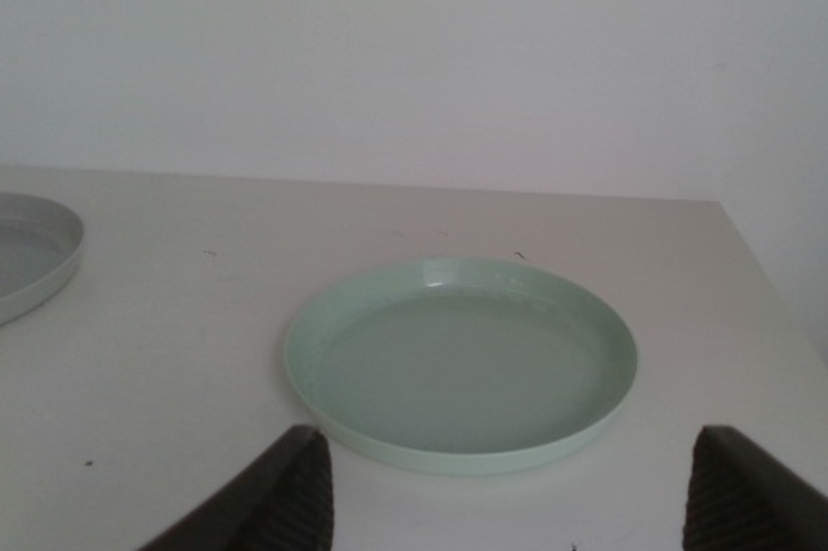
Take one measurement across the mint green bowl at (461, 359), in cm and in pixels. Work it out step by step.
Actual size ≈ 18.0 cm
Edges: (287, 367), (635, 367)
Apparent size = 635 − 287 = 348 px
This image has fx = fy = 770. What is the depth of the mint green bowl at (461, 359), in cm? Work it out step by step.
Depth = focal length × actual size ÷ apparent size = 770 × 18.0 ÷ 348 = 39.8 cm
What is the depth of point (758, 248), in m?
0.681
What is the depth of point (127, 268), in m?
0.503
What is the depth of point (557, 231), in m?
0.590
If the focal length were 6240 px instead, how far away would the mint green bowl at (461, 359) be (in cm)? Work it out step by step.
Depth = focal length × actual size ÷ apparent size = 6240 × 18.0 ÷ 348 = 322.8 cm
